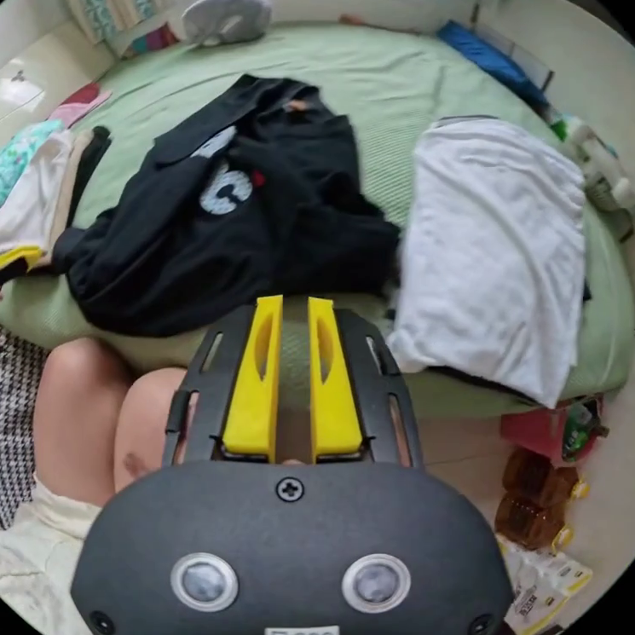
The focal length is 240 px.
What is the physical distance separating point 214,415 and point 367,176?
1.054 ft

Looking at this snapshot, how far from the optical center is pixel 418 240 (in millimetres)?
235

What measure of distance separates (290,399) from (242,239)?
187mm

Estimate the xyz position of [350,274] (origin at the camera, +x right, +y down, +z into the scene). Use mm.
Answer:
(32, -41, 224)

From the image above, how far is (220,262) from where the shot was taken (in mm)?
244

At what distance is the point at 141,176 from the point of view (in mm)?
270

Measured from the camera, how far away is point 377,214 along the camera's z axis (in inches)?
10.40

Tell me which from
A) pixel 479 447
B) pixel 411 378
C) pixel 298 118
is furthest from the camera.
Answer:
pixel 479 447

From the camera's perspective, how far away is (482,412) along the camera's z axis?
0.860ft

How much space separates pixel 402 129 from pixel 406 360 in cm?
35.9

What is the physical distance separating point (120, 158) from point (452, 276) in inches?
24.94

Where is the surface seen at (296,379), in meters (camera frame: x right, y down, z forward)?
(-0.022, 0.065, 0.244)

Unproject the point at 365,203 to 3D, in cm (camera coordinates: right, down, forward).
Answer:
(5.9, -13.5, 26.2)

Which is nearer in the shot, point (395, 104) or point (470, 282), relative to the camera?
point (470, 282)

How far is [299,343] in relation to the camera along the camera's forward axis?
23.8 cm

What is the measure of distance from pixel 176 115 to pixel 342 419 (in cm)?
63.4

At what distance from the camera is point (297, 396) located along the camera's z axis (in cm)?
25.4

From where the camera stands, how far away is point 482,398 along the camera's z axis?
0.249 meters

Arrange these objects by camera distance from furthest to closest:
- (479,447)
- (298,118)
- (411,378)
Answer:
(479,447) → (298,118) → (411,378)

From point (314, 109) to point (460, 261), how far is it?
13.06 inches

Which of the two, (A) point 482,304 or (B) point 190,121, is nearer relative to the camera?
(A) point 482,304

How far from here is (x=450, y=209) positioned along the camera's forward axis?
232 mm

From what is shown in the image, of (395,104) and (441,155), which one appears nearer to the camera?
(441,155)
